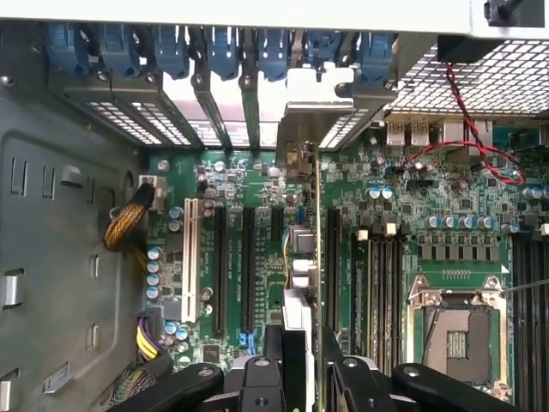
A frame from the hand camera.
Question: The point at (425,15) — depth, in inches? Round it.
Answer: ~4 inches

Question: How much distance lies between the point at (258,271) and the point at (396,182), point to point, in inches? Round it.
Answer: ~5 inches

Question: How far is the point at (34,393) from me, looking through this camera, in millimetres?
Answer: ~138 millimetres

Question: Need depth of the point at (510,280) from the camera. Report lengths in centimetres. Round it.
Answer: ~25 centimetres

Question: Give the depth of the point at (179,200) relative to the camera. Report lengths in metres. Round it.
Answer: ~0.25 metres

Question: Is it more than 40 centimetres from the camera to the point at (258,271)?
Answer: no

